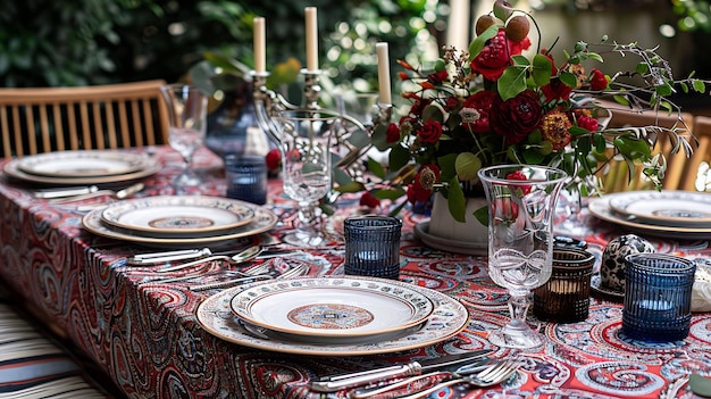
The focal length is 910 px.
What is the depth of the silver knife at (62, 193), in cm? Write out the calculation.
Edge pixels: (33, 195), (99, 189)
Real span parallel to the image plane ≈ 12.5 cm
Apparent span = √((99 − 33)² + (195 − 189)²) = 66 px
Depth = focal length × real span / apparent span = 910 × 12.5 / 66 = 172.3 cm
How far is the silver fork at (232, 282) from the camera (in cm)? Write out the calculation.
Edge pixels: (192, 291), (308, 267)
Real span parallel to the image plane ≈ 16.0 cm
Apparent span = √((308 − 192)² + (291 − 267)²) = 118 px
Depth = focal length × real span / apparent span = 910 × 16.0 / 118 = 123.4 cm
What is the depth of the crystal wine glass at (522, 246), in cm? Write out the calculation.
Edge pixels: (522, 164), (522, 349)
Real span parallel to the image plane ≈ 20.4 cm
Apparent span = 349 − 164 = 185 px
Depth = focal length × real span / apparent span = 910 × 20.4 / 185 = 100.3 cm
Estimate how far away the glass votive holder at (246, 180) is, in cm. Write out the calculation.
Edge pixels: (249, 156), (249, 202)
Real span parallel to the image plane ≈ 8.5 cm
Apparent span = 202 − 156 = 46 px
Depth = focal length × real span / apparent span = 910 × 8.5 / 46 = 168.2 cm
